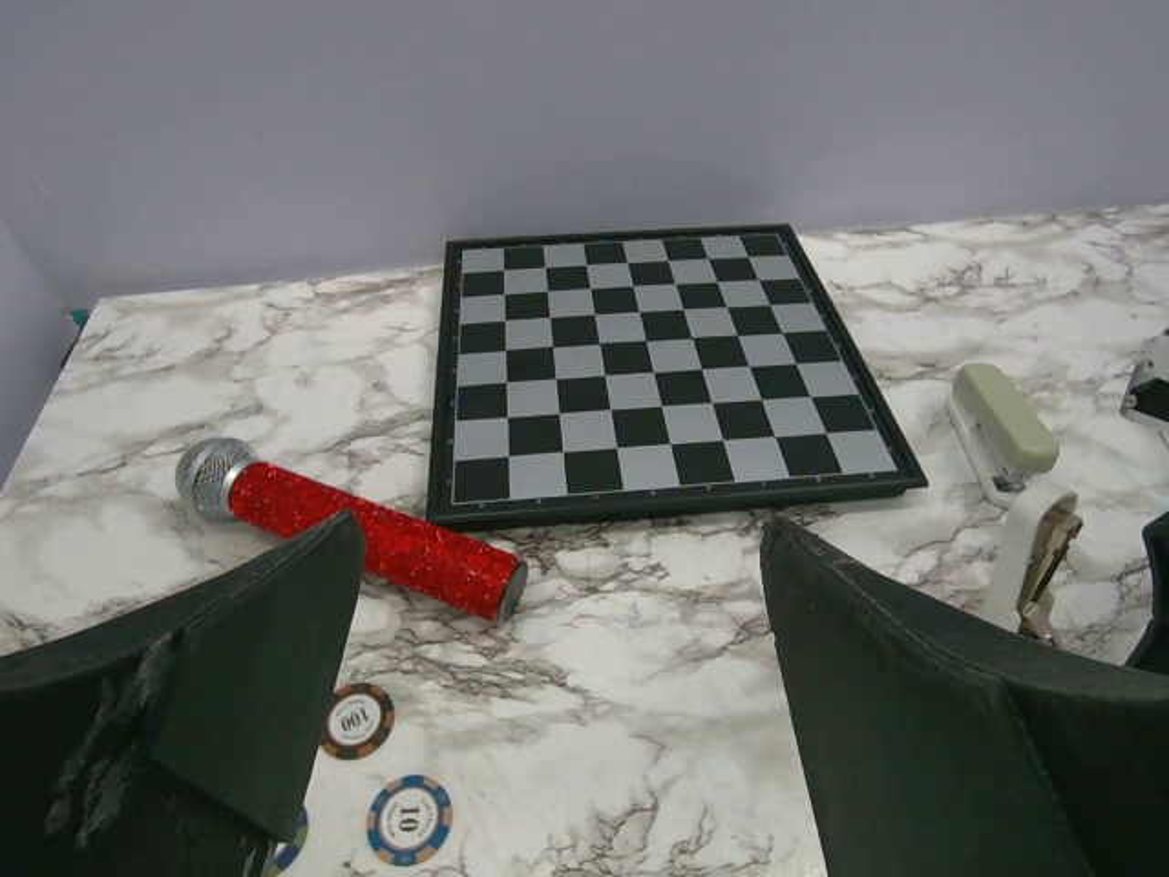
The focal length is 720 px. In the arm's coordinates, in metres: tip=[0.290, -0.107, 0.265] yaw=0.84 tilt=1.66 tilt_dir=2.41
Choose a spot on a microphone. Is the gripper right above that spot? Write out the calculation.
Microphone: at (225, 483)
Going straight down, the gripper lands at: (572, 870)
Gap right in the picture ≈ -0.212 m
Gap up in the picture ≈ 0.197 m
Picture right, in the arm's axes = (cos(yaw), sin(yaw)) = (cos(0.84), sin(0.84)) = (0.667, 0.745)
Picture up, in the arm's axes = (-sin(yaw), cos(yaw)) = (-0.745, 0.667)
Move = gap right · picture right + gap up · picture up = -0.212 · (0.667, 0.745) + 0.197 · (-0.745, 0.667) = (-0.288, -0.027) m
Target = tip + move = (0.290, -0.107) + (-0.288, -0.027) = (0.002, -0.134) m
Length of the move = √((-0.288)² + (-0.027)²) = 0.289 m
Lined up (within 0.02 m)? 0.289 ≥ 0.02, so no
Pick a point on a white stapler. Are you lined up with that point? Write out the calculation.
White stapler: at (1009, 446)
Going straight down, the gripper lands at: (572, 870)
Gap right in the picture ≈ 0.271 m
Gap up in the picture ≈ 0.221 m
Picture right, in the arm's axes = (cos(yaw), sin(yaw)) = (cos(0.84), sin(0.84)) = (0.667, 0.745)
Picture up, in the arm's axes = (-sin(yaw), cos(yaw)) = (-0.745, 0.667)
Move = gap right · picture right + gap up · picture up = 0.271 · (0.667, 0.745) + 0.221 · (-0.745, 0.667) = (0.016, 0.349) m
Target = tip + move = (0.290, -0.107) + (0.016, 0.349) = (0.306, 0.242) m
Length of the move = √(0.016² + 0.349²) = 0.349 m
Lined up (within 0.02 m)? 0.349 ≥ 0.02, so no
